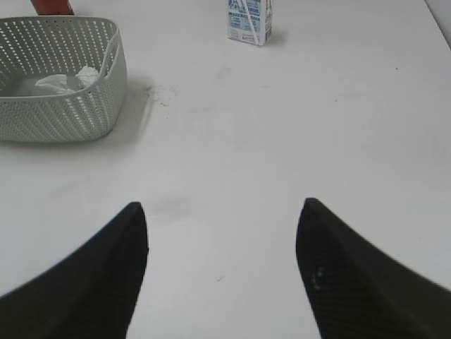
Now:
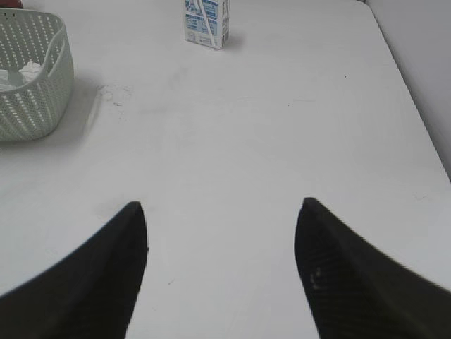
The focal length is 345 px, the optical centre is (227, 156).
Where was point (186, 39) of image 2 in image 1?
[229, 37]
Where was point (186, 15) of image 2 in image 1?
[229, 13]
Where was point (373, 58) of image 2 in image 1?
[424, 48]
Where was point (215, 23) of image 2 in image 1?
[258, 20]
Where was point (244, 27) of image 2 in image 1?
[286, 22]
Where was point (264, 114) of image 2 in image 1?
[310, 109]
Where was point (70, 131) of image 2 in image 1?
[124, 131]
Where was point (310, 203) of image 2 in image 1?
on the gripper
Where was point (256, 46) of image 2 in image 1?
[300, 40]
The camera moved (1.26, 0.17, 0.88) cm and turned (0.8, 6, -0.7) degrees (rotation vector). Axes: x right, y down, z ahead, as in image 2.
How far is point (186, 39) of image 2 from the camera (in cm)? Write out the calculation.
Same point in image 1: (229, 37)
Lens distortion: small
Without the rotation = (229, 37) rotated by (-0.8, -6, 0.7) degrees = (194, 42)
Disparity in x = 194 - 186 = 8 px, too small to triangulate
Estimated depth: about 56.4 cm
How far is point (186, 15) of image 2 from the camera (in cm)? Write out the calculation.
Same point in image 1: (229, 13)
Lens distortion: small
Without the rotation = (229, 13) rotated by (-0.8, -6, 0.7) degrees = (195, 18)
Disparity in x = 195 - 186 = 9 px, too small to triangulate
Estimated depth: about 52.8 cm
